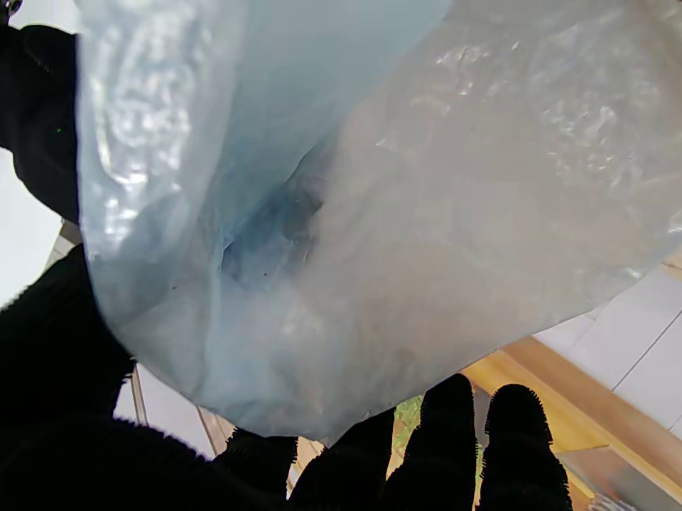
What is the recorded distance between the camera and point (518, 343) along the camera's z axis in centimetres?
43.3

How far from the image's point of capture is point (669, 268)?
1.143 ft

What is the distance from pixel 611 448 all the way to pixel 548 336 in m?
0.113

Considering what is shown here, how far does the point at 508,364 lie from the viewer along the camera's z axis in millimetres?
430

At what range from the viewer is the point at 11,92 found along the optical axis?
0.124 m

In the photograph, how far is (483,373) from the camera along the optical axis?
43.8 cm

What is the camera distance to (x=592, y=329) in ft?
1.309

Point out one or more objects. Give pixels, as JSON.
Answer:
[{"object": "film", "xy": [381, 213]}]

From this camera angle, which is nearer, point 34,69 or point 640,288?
point 34,69

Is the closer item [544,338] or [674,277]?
[674,277]

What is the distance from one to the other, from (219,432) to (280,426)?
21.93 inches

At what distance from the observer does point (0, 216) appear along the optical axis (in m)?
1.317

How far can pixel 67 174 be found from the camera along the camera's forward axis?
0.117m

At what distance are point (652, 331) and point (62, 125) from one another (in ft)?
1.542

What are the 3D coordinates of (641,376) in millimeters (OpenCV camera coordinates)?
(281, 113, 364)

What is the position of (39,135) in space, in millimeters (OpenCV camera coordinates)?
(-95, -38, 119)

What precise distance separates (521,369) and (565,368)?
41mm
